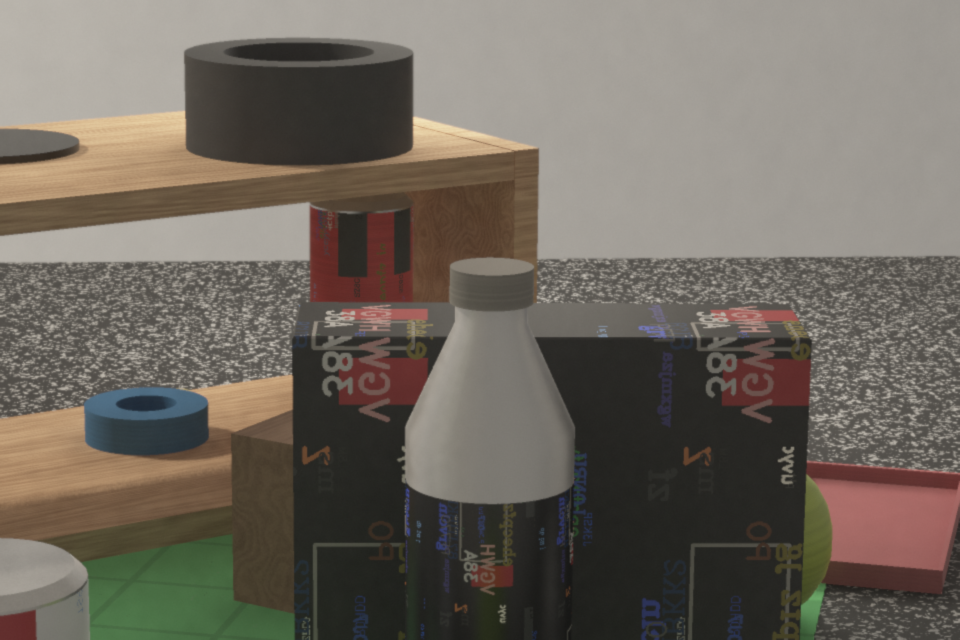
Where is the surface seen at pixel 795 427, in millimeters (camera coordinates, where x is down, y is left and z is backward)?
(41, -121, -971)

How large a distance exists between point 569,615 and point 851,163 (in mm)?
3865

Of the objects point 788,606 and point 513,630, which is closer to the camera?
point 513,630

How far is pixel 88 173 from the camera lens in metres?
1.20

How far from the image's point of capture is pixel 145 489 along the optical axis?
1242mm

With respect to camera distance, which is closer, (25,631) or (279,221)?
(25,631)

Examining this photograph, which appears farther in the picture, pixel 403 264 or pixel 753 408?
pixel 403 264

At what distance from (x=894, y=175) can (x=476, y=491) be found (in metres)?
3.98

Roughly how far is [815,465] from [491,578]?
450 mm

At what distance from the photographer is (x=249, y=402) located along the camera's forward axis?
4.600ft

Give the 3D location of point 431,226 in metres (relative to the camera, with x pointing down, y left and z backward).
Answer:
(-0.050, 0.026, -1.345)

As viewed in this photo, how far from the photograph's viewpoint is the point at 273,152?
4.010 feet

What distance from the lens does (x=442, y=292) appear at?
134.3cm

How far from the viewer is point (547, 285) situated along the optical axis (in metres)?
1.77

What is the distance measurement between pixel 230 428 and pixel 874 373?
16.58 inches

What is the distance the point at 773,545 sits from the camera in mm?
982

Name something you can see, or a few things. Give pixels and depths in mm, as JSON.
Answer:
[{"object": "bottle", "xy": [489, 474], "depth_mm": 884}]

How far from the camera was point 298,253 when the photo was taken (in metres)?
4.06
